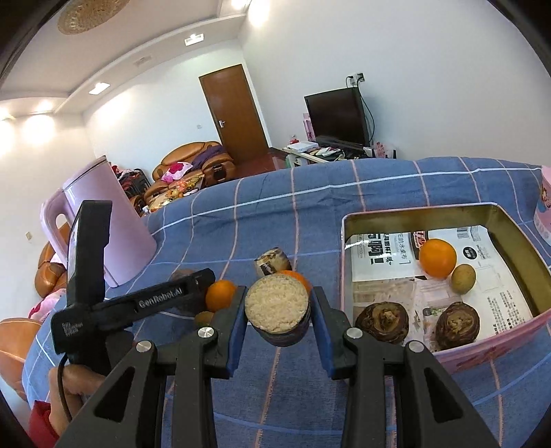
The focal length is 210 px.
Camera-to-spot at pixel (232, 169) range?
approximately 3.092 m
Give me the range from the camera to the spot at pixel (256, 210).
approximately 0.299 m
Can you estimate how far the spot at pixel (182, 69) is from the spot at pixel (445, 159)?
approximately 4.595 m
depth of the spot at pixel (182, 69)
approximately 2.827 m
If I'm looking through this camera, how far away is the spot at pixel (428, 243)?
approximately 0.161 m
